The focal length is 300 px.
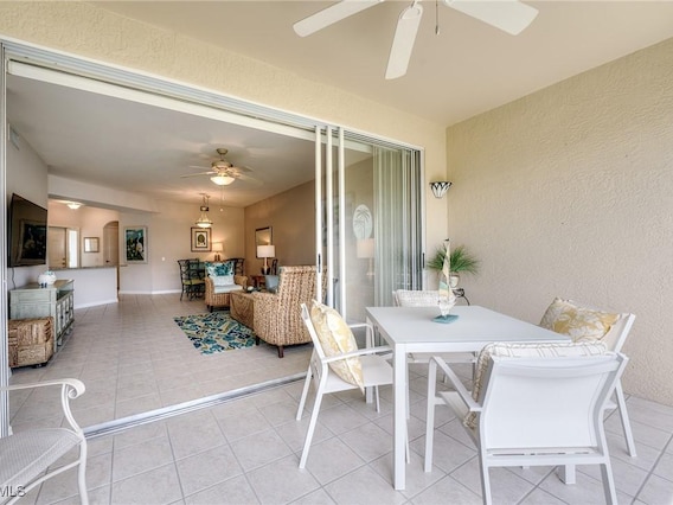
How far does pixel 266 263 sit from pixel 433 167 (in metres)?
4.91

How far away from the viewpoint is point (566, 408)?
1187mm

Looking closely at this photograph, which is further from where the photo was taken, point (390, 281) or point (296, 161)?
point (296, 161)

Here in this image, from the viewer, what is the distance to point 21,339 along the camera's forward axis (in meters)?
2.86

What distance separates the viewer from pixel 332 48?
239 centimetres

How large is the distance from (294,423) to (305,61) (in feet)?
9.50

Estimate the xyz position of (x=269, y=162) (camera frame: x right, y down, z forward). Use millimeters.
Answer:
(-1163, -1532, 5041)

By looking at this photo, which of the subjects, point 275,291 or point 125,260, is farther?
point 125,260

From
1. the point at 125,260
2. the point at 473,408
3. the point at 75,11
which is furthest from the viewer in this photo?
the point at 125,260

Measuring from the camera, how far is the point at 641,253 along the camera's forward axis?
257cm

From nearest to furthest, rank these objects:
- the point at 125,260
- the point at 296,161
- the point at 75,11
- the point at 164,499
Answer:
the point at 164,499 → the point at 75,11 → the point at 296,161 → the point at 125,260

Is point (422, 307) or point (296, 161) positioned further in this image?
point (296, 161)

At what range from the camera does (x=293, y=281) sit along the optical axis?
3509 mm

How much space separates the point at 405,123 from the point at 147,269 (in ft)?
26.3

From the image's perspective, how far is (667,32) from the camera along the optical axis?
7.81 feet

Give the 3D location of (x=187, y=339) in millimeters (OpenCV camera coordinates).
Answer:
(-2082, 1212, 4039)

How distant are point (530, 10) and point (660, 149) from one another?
6.39 ft

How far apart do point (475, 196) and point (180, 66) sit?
10.9 ft

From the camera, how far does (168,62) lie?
2159mm

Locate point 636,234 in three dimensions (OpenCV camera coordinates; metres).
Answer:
(2.47, -0.15, 2.59)

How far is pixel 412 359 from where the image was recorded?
2.22 metres

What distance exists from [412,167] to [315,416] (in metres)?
3.16

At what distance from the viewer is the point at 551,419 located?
1.20 metres
